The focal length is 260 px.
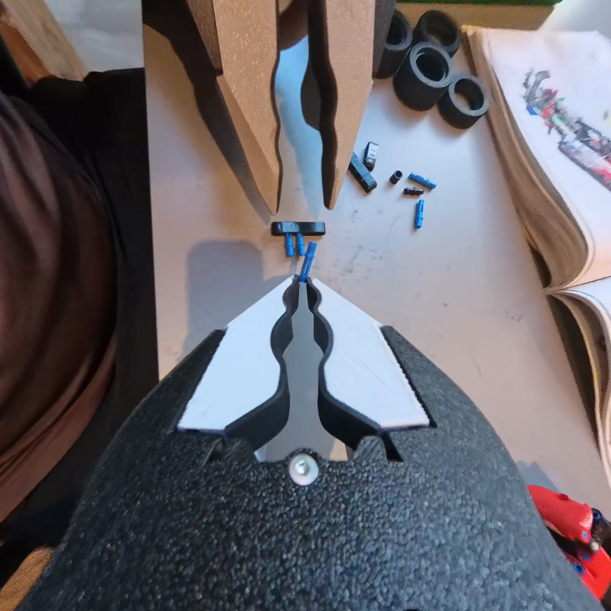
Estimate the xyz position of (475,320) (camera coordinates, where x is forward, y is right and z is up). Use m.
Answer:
(0.211, 0.140, -0.012)

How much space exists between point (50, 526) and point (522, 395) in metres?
0.396

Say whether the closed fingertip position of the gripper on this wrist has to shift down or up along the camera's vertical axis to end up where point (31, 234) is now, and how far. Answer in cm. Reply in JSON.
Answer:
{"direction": "up", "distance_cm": 2.9}

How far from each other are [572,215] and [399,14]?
211 millimetres

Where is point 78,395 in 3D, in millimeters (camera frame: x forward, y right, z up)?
(212, -187, -74)

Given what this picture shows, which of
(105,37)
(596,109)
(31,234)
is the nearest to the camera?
(31,234)

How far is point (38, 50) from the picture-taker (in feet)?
1.889

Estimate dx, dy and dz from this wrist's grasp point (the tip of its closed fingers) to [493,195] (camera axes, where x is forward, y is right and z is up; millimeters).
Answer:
(79, 170, 86)

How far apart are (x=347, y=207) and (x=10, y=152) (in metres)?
0.221

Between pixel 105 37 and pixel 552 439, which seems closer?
pixel 552 439

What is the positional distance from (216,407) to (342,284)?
0.458ft

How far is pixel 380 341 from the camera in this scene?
0.090m

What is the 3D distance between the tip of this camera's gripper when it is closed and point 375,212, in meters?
0.097

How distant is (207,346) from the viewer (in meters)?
0.088

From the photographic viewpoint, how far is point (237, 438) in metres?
0.063

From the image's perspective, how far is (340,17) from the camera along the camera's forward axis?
111 millimetres

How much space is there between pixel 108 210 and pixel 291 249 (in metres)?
0.185

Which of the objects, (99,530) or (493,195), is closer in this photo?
(99,530)

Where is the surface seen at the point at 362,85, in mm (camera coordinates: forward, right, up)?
(126, 28, 108)

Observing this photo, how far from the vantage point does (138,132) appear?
0.852ft

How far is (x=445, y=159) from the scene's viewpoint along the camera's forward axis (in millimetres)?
226

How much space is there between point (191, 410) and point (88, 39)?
54.13 inches

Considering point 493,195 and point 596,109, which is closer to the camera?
point 493,195

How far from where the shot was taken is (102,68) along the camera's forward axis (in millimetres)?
837

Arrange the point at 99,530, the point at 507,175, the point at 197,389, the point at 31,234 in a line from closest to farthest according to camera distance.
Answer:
the point at 99,530 < the point at 197,389 < the point at 31,234 < the point at 507,175

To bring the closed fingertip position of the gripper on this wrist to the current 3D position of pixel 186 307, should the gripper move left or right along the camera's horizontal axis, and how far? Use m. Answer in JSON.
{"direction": "left", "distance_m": 0.076}

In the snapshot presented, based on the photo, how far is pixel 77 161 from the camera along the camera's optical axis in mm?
242
